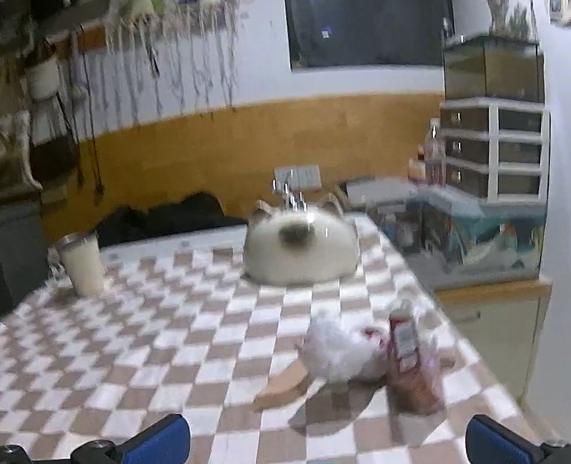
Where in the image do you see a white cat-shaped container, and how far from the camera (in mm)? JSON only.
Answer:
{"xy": [298, 249], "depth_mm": 598}

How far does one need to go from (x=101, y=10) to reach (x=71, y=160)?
2.044ft

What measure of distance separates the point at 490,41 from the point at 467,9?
582mm

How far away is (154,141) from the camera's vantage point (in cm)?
155.5

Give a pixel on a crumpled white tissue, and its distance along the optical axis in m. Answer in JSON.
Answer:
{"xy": [335, 352], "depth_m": 0.312}

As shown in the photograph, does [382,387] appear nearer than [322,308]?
Yes

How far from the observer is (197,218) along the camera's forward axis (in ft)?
4.591

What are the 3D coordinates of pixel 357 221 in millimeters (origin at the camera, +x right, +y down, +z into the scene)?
(132, -21, 762)

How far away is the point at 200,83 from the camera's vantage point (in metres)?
1.518

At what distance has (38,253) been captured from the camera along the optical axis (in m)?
1.521

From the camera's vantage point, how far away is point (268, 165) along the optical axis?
1.579 m

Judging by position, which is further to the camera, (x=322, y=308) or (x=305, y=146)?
(x=305, y=146)

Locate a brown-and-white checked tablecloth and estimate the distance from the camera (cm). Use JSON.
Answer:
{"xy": [133, 350], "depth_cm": 47.7}

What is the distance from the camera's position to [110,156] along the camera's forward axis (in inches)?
61.36

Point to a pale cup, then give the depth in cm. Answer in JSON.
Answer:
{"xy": [84, 263], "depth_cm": 67.9}

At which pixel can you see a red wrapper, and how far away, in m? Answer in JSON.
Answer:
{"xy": [407, 361], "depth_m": 0.297}

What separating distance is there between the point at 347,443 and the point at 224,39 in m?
1.526

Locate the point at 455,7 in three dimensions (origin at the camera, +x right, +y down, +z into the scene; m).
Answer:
(0.666, -0.993, 1.488)

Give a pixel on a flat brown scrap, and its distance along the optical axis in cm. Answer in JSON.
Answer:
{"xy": [284, 386], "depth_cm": 35.1}

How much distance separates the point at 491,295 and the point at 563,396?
1.274 ft

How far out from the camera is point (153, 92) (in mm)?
1518

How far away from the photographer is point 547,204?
41.83 inches

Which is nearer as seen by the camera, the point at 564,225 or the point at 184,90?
the point at 564,225
